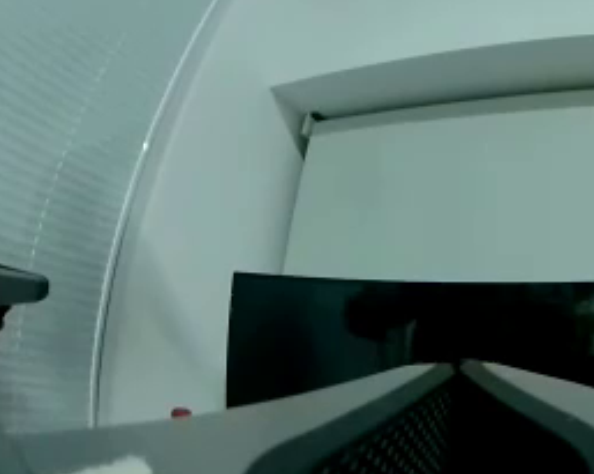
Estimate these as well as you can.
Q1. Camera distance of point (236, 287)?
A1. 61.5 cm

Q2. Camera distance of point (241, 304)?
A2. 60.2 cm

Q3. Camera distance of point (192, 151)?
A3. 86.4 cm

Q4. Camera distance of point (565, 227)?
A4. 56.3 cm

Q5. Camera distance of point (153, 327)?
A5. 79.4 cm

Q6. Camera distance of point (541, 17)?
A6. 55.7 cm

